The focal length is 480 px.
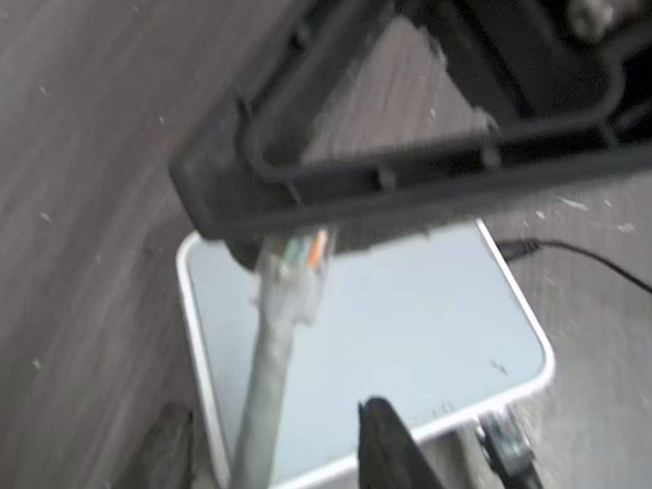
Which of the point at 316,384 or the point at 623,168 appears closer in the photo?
the point at 623,168

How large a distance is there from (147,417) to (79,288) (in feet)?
0.143

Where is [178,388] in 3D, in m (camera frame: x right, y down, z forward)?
(-0.046, 0.041, 0.154)

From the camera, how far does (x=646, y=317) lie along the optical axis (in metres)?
0.212

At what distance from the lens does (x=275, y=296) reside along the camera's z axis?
0.081 meters

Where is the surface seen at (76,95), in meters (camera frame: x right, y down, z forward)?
(-0.098, -0.054, 0.172)

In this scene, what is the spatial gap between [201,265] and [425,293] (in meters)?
0.070

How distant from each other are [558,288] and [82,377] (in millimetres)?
175

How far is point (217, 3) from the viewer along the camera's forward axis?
20.5 centimetres

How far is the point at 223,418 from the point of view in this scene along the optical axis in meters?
0.131

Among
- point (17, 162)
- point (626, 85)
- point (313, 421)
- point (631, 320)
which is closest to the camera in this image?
point (626, 85)

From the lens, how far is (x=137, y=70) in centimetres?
18.3

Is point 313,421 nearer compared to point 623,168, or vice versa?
point 623,168

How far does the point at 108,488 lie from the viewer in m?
0.141

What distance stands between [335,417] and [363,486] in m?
0.039

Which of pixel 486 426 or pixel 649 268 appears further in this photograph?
pixel 649 268

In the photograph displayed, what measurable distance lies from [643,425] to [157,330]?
17.2cm

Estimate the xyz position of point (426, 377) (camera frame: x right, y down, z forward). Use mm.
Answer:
(28, 34, 150)

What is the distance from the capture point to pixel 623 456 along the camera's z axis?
0.190m

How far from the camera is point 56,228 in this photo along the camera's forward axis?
0.511 ft

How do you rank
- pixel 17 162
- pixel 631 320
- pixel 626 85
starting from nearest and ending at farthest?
pixel 626 85
pixel 17 162
pixel 631 320

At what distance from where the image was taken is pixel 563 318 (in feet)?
0.660

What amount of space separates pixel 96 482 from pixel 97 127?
0.110 metres
